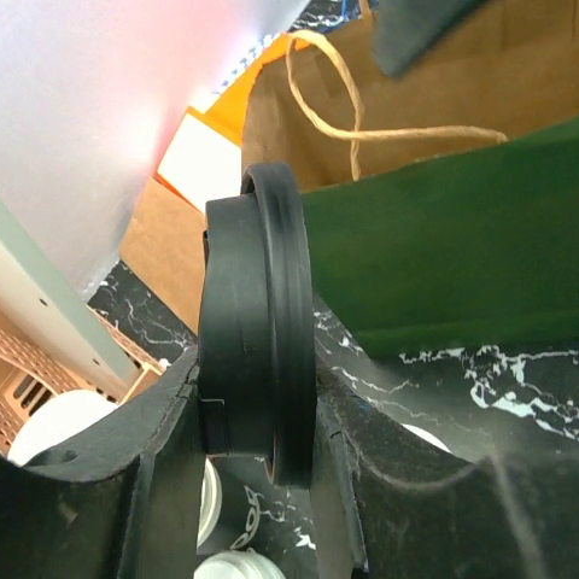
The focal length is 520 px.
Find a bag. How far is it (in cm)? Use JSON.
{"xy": [480, 216], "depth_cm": 28.7}
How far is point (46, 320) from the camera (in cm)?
47.5
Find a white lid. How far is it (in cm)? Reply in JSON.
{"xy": [71, 410], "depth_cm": 32.4}
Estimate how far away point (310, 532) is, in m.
0.073
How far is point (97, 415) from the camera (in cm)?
31.3
